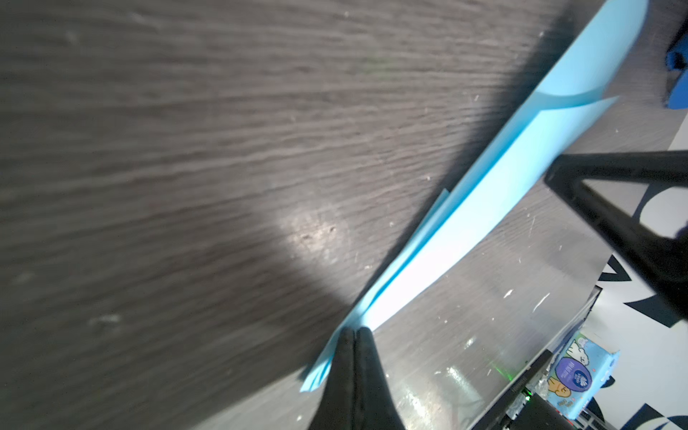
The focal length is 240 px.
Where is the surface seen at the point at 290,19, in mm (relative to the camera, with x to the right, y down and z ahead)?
(-12, -35, 49)

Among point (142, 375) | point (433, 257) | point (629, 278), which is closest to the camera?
point (142, 375)

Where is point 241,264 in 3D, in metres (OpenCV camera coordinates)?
(-0.029, 0.014, 0.062)

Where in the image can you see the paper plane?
[484,194]

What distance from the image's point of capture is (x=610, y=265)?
47.3cm

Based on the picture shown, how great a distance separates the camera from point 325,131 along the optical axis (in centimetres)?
6.1

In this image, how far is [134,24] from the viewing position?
0.04 meters

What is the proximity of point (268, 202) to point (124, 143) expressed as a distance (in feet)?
0.09

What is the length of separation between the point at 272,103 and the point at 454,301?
137 millimetres

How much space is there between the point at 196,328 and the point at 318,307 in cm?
3.6

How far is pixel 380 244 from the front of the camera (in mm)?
88

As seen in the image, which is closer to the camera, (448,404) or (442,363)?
(442,363)

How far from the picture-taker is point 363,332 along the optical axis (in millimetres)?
88

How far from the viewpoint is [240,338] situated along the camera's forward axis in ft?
0.23

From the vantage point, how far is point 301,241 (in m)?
0.07

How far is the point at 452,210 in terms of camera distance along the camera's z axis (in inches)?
3.85

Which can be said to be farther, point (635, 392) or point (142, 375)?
point (635, 392)
